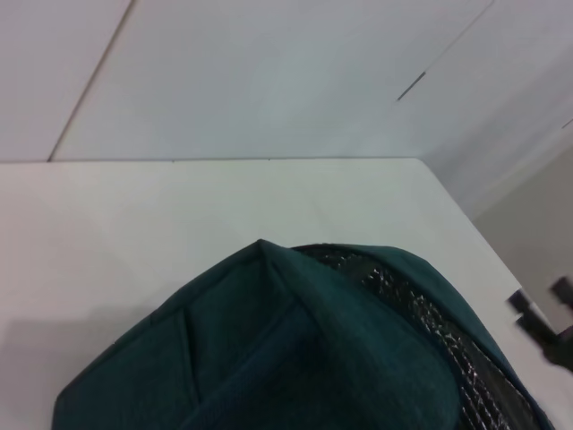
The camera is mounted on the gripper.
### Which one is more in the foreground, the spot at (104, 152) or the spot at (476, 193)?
the spot at (104, 152)

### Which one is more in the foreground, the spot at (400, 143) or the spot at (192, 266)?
the spot at (192, 266)

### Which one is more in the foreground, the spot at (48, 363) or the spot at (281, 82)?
the spot at (48, 363)

